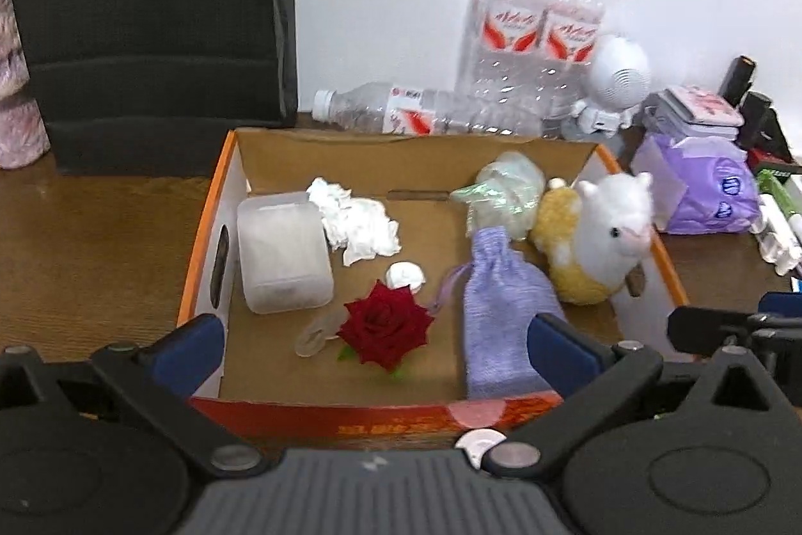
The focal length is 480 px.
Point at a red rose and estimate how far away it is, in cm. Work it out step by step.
Location: (387, 324)
Edge pixels: (354, 350), (414, 301)
Span in the image = √((414 - 354)² + (350 - 301)²) = 77 px
Real span ≈ 5.3 cm
Depth = focal length × real span / span in the image = 480 × 5.3 / 77 = 33.0 cm
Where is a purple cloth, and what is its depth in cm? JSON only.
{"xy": [505, 292], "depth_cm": 30.8}
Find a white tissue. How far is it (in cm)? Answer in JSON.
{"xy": [359, 225], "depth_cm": 35.9}
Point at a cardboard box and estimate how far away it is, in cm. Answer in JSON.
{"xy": [419, 179], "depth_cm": 41.4}
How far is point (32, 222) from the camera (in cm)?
37.1
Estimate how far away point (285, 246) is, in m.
0.331
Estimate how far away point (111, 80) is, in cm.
35.9
